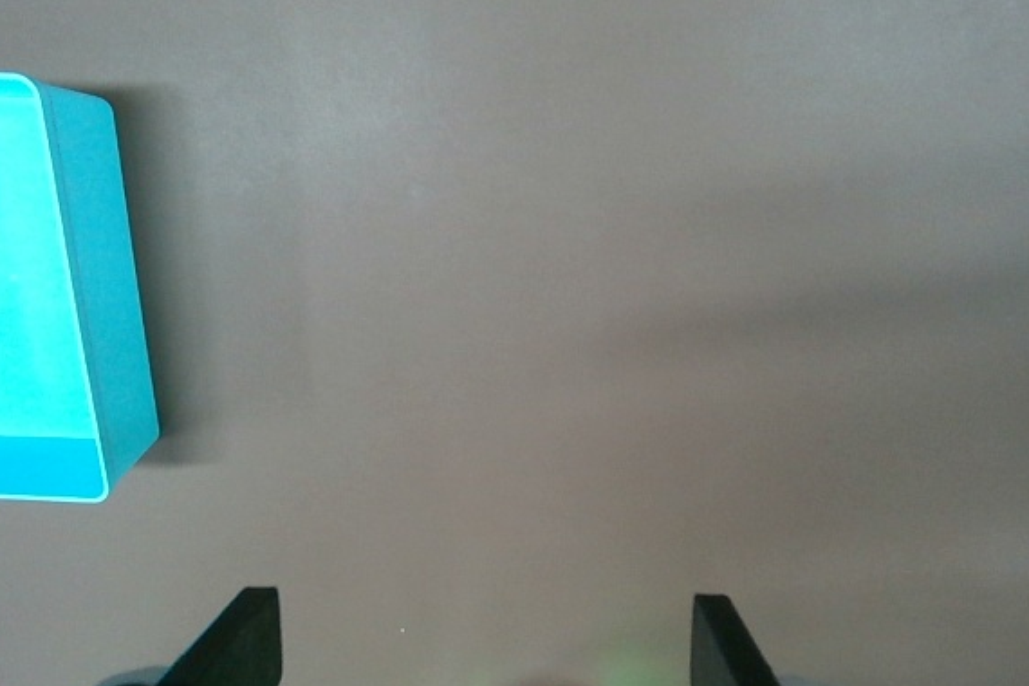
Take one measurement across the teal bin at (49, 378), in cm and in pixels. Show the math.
Physical size ~ 32.2 cm
Edge pixels: (53, 87), (53, 499)
Size in pixels = 499 - 87 = 412 px
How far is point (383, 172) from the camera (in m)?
0.58
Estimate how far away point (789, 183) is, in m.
0.57
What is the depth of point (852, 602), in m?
0.69
